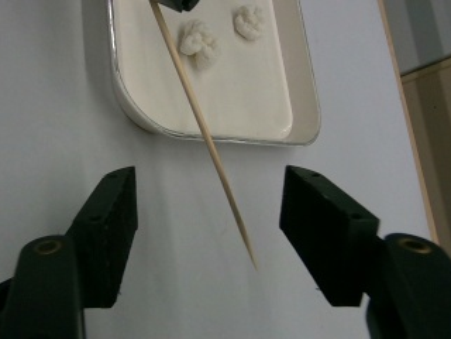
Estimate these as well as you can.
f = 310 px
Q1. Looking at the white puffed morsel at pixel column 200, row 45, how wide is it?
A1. 2.2 cm

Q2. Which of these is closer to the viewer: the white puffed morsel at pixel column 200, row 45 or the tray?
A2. the white puffed morsel

